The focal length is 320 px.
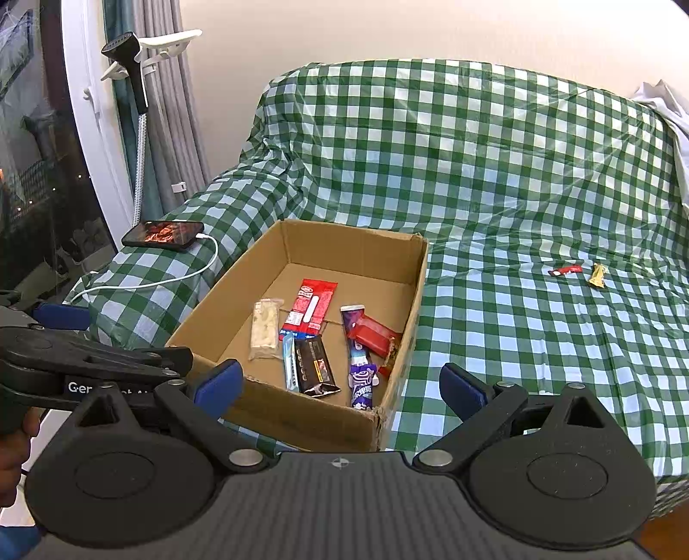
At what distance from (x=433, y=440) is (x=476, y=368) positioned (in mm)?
140

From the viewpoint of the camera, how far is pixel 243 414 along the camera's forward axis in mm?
377

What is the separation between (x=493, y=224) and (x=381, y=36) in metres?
0.598

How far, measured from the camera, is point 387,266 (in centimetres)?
56.9

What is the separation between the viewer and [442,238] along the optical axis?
0.714 metres

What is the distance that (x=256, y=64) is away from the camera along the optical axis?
0.830 meters

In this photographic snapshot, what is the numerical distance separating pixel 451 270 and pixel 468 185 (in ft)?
0.774

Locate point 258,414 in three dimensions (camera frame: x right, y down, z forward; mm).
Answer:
(-100, 151, 359)

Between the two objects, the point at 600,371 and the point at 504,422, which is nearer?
the point at 504,422

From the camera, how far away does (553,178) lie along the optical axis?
63.2 cm

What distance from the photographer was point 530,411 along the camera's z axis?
78mm

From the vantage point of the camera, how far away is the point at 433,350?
48.8 cm

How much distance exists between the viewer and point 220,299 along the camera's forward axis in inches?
17.76

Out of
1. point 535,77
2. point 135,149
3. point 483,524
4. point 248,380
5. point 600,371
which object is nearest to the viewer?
point 483,524

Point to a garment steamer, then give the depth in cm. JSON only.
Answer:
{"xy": [138, 129], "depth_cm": 68.2}

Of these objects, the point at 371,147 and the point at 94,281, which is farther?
the point at 371,147

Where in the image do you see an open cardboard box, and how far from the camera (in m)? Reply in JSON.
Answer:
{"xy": [317, 420], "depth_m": 0.314}

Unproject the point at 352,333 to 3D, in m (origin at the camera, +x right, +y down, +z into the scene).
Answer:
(0.015, 0.064, 0.460)

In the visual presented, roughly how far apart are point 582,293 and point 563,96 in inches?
19.17
